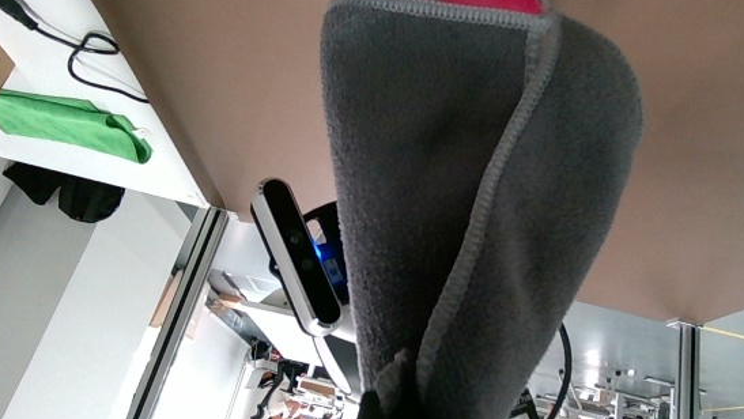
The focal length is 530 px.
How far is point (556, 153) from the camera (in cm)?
17.6
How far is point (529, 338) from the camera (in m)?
0.175
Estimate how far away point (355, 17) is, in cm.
18.3
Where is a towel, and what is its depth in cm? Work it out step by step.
Pixel: (483, 113)
Endpoints: (343, 239), (618, 202)
Size in pixels = sqrt((618 - 343)**2 + (239 - 202)**2) = 277 px
Actual size ~ 9.6 cm
Depth = focal length * actual size / size in pixels = 530 * 9.6 / 277 = 18.4 cm
